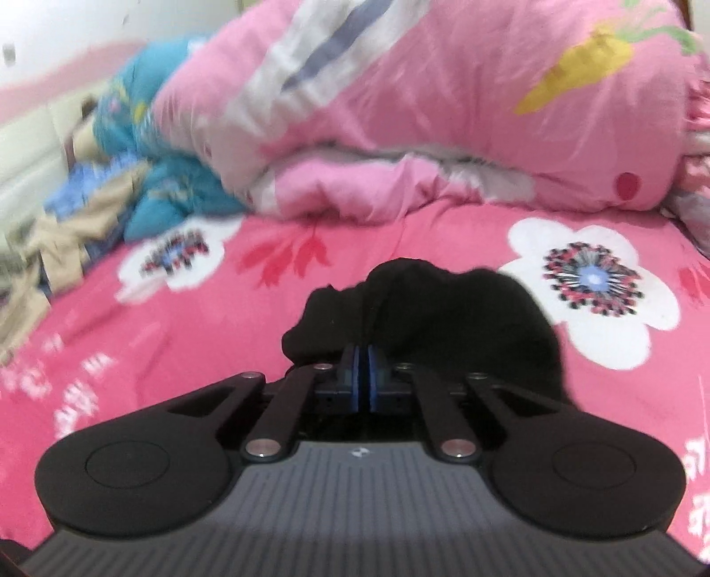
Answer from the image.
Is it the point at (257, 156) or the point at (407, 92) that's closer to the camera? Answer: The point at (407, 92)
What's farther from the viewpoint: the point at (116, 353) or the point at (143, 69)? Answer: The point at (143, 69)
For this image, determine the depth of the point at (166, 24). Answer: 1142 millimeters
